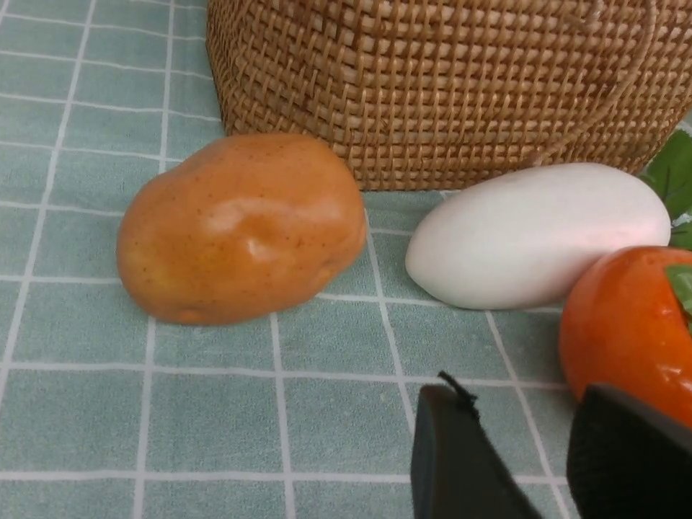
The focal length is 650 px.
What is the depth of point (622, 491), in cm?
10.2
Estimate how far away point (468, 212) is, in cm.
27.0
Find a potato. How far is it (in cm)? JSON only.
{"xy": [241, 227], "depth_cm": 21.6}
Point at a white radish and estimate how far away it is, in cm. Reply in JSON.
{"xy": [537, 234], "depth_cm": 26.0}
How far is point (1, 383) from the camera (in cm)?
21.9
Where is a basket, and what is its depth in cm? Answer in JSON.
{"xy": [450, 80], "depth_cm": 28.4}
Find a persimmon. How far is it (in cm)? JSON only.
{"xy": [638, 325], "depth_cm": 21.3}
